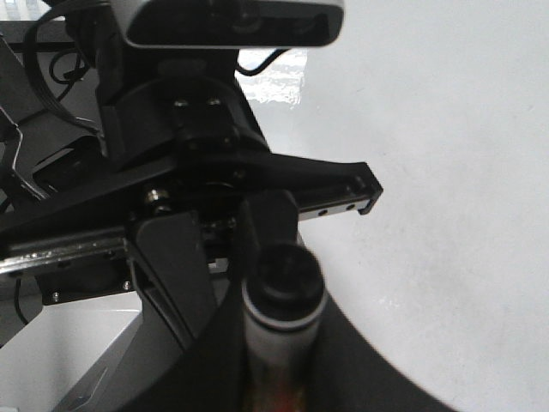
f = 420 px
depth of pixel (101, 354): 0.42m.
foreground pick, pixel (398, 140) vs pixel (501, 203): Pixel (501, 203).
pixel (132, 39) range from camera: 0.14m.
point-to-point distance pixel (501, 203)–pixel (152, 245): 0.27m.
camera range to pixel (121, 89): 0.18m.
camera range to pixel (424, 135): 0.38m.
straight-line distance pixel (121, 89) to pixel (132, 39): 0.04m.
